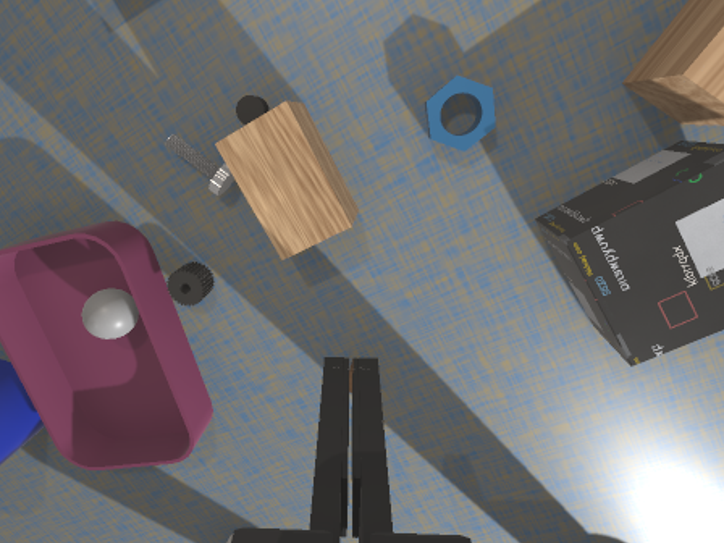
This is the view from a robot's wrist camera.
How far off is the ball at (110,314) from whoever took this picture? Use a full sentence. Looking through the camera, the ball at (110,314) is about 30.6 centimeters away.
distance from camera to the nut at (482,113)? Use a full sentence. Along the camera's viewing axis, the nut at (482,113) is 25.6 centimeters out.
Compute the depth of the box at (674,249) in camera coordinates. Use a full sentence. The camera sees the box at (674,249) at a depth of 24.2 centimeters.
